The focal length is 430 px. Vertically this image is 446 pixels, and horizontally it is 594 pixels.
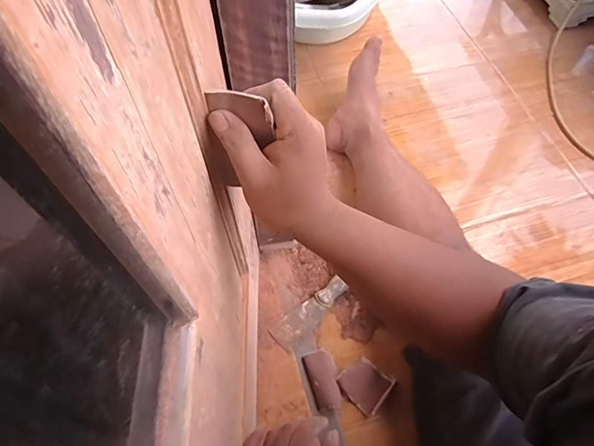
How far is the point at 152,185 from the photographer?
209 millimetres

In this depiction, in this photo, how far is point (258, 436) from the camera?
1.582ft

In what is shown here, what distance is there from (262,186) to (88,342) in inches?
7.23

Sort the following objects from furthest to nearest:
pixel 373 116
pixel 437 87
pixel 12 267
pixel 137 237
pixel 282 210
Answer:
pixel 437 87
pixel 373 116
pixel 282 210
pixel 137 237
pixel 12 267

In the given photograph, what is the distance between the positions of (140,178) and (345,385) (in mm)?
517

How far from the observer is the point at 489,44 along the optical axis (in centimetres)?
103.0

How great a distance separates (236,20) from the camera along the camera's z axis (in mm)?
372

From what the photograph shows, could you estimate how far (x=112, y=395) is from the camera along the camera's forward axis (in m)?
0.180

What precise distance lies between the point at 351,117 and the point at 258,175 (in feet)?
1.760

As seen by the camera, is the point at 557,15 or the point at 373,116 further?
the point at 557,15

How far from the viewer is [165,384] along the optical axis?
247 mm

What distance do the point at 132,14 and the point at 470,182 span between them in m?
0.765

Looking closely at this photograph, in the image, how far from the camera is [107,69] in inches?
6.38

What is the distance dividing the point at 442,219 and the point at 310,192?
0.392 m

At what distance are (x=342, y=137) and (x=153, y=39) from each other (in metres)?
0.634

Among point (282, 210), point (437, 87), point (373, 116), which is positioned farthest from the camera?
point (437, 87)

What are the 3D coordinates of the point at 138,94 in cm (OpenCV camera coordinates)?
(-7.2, -5.8, 19.4)

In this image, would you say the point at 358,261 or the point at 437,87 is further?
the point at 437,87

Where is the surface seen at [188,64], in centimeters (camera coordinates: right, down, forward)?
(-7.2, -10.6, 28.6)

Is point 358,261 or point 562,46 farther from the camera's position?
point 562,46

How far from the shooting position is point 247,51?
399mm

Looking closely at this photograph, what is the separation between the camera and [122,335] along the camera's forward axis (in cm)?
19.2

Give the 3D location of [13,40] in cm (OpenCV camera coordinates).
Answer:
(-6.6, -4.2, 10.0)
